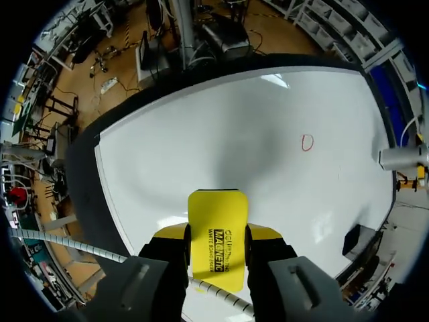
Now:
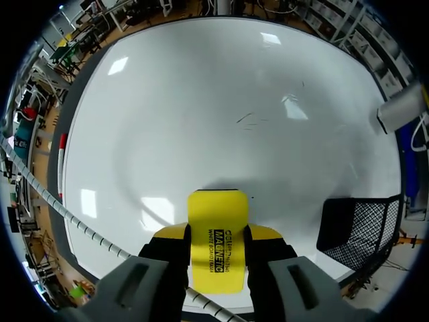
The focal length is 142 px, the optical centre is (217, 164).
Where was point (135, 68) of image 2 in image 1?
hidden
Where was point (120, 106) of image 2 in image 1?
hidden
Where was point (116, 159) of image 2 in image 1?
hidden
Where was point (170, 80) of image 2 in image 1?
[258, 221]
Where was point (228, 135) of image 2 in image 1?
[306, 240]
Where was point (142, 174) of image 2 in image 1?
hidden
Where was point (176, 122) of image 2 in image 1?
hidden
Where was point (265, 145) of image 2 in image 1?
[321, 233]
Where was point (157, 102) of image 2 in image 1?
hidden
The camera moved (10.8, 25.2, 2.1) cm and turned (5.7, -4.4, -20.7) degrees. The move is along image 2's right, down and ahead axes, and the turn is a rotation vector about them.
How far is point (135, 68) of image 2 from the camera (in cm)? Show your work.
Same point in image 1: hidden, so can't triangulate
Depth: about 18.1 cm
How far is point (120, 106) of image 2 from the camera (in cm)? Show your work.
Same point in image 1: hidden, so can't triangulate
Depth: about 16.8 cm
